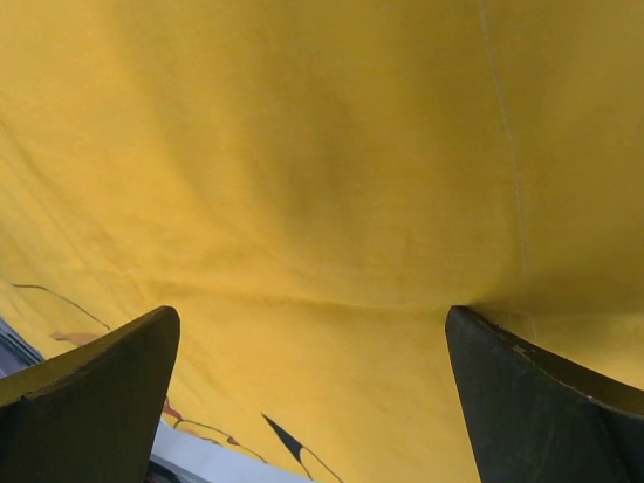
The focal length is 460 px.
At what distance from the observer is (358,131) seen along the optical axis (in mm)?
121

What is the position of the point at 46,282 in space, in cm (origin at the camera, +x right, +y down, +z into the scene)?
(-20.0, 3.0, 33.1)

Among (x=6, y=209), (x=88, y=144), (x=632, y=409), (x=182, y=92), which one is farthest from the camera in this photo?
(x=6, y=209)

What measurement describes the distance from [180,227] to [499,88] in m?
0.139

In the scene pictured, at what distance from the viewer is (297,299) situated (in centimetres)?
18.6

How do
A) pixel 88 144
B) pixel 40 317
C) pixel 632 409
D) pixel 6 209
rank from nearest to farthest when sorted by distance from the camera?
pixel 632 409, pixel 88 144, pixel 6 209, pixel 40 317

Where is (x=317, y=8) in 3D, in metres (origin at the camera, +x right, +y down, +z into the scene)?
(-0.001, -0.053, 0.105)

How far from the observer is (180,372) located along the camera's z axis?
0.309 metres

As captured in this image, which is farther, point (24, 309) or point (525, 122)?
point (24, 309)

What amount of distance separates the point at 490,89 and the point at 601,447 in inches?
2.78

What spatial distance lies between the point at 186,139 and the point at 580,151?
11.7 cm

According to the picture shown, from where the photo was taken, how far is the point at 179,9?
0.123 m

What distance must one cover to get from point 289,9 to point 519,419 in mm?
105

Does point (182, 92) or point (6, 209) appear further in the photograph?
point (6, 209)

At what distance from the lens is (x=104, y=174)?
0.195 m

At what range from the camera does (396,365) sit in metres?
0.183

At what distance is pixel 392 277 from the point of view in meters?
0.150

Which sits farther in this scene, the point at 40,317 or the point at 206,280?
the point at 40,317

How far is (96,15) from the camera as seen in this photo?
139mm

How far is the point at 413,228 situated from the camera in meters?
0.133

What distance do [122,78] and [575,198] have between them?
0.457ft

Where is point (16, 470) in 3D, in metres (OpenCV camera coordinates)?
(-0.046, 0.035, 0.068)

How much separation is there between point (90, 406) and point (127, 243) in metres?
0.149
